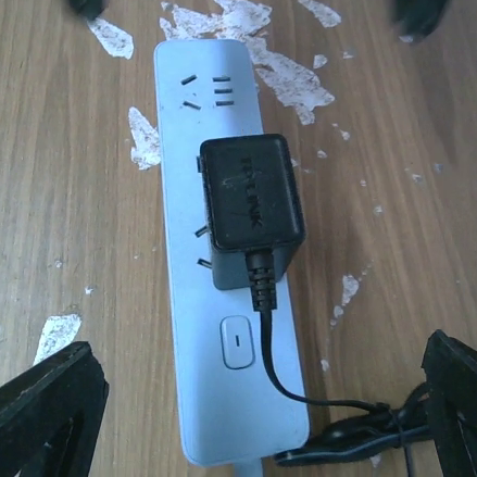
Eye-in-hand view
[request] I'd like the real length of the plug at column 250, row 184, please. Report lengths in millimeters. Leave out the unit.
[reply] 39
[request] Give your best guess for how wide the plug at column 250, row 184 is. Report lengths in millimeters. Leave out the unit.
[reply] 26
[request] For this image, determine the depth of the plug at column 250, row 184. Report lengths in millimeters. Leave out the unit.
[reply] 119
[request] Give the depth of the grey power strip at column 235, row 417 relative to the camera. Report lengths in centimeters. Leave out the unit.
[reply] 14.1
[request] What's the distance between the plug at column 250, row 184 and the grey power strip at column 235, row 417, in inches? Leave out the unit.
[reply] 3.1
